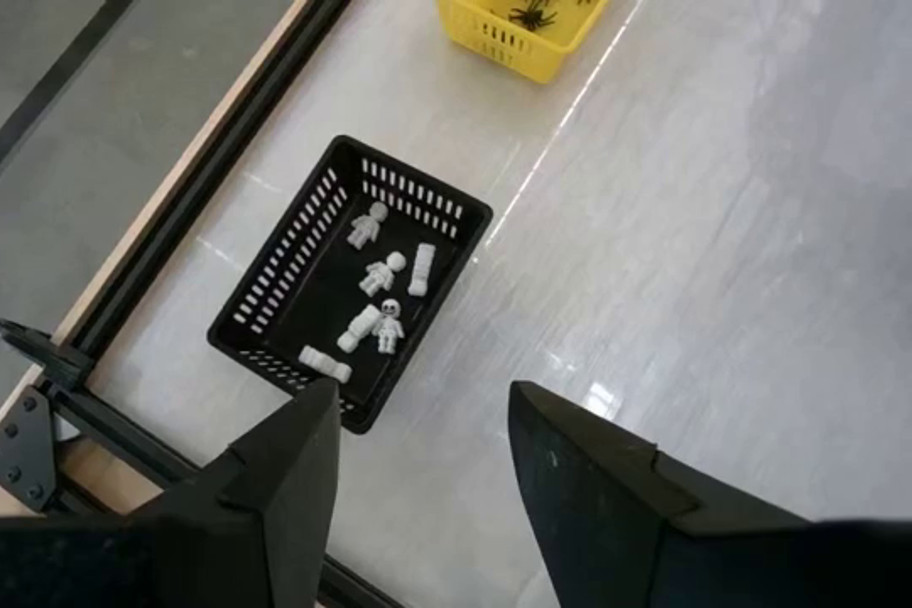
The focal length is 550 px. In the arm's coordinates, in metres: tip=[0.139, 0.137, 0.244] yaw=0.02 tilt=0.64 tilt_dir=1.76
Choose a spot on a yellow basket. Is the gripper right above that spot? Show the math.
Yellow basket: pixel (531, 51)
Where the gripper would land: (444, 446)
Gap right in the image: about 0.068 m
Gap up in the image: about 0.257 m
Image right, in the arm's axes = (cos(yaw), sin(yaw)) = (cos(0.02), sin(0.02)) = (1.000, 0.020)
Image up, in the arm's axes = (-sin(yaw), cos(yaw)) = (-0.020, 1.000)
Move = gap right * image right + gap up * image up = 0.068 * (1.000, 0.020) + 0.257 * (-0.020, 1.000) = (0.063, 0.258) m
Goal = tip + move = (0.139, 0.137) + (0.063, 0.258) = (0.202, 0.395) m
Distance to move = sqrt(0.063^2 + 0.258^2) = 0.266 m
Lined up (within 0.02 m)? 0.266 >= 0.02, so no
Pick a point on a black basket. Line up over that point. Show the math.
Black basket: pixel (298, 298)
Where the gripper would land: (444, 446)
Gap right in the image: about -0.096 m
Gap up in the image: about 0.099 m
Image right, in the arm's axes = (cos(yaw), sin(yaw)) = (cos(0.02), sin(0.02)) = (1.000, 0.020)
Image up, in the arm's axes = (-sin(yaw), cos(yaw)) = (-0.020, 1.000)
Move = gap right * image right + gap up * image up = -0.096 * (1.000, 0.020) + 0.099 * (-0.020, 1.000) = (-0.098, 0.097) m
Goal = tip + move = (0.139, 0.137) + (-0.098, 0.097) = (0.041, 0.234) m
Distance to move = sqrt((-0.098)^2 + 0.097^2) = 0.138 m
Already lined up (within 0.02 m)? 0.138 >= 0.02, so no
